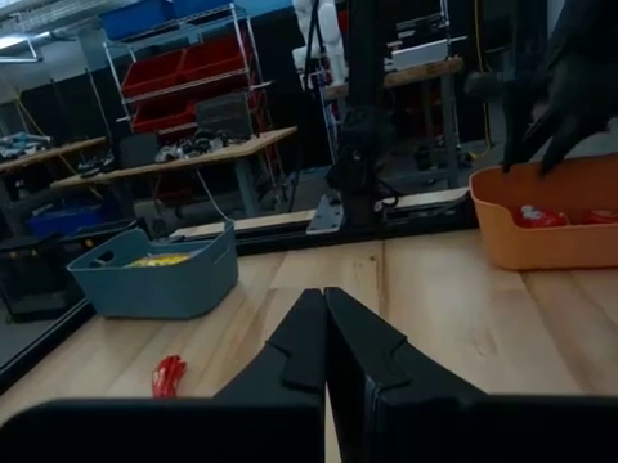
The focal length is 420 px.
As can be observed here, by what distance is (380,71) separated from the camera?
20.88 inches

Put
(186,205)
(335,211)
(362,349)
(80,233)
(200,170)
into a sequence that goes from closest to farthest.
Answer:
(362,349) < (335,211) < (80,233) < (200,170) < (186,205)

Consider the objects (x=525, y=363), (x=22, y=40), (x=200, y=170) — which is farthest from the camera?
(x=22, y=40)

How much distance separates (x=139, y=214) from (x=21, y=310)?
1.179 m

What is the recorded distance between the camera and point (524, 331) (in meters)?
0.358

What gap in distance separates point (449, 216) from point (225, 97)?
2.778 m

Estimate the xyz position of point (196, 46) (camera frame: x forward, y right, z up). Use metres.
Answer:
(3.327, -0.919, 1.503)

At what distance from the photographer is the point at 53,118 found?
12.474 ft

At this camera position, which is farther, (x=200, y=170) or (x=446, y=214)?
(x=200, y=170)

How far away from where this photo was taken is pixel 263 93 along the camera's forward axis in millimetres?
3391

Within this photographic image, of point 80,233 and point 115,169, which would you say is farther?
point 115,169

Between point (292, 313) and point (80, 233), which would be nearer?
point (292, 313)

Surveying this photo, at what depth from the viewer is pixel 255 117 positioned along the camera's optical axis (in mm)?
3234

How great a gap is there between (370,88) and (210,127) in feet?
8.895

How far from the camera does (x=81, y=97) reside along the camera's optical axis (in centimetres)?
376.1

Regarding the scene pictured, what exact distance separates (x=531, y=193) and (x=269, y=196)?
9.268 ft

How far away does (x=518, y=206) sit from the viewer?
524mm

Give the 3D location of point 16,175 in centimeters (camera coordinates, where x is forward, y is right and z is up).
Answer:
(307.8, -229.2, 44.0)

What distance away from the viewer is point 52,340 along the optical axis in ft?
1.585

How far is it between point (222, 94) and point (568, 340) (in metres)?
3.375

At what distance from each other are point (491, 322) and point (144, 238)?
48.2 centimetres

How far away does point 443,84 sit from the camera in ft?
9.110

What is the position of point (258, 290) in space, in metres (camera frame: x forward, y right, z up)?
(0.526, -0.065, -0.074)
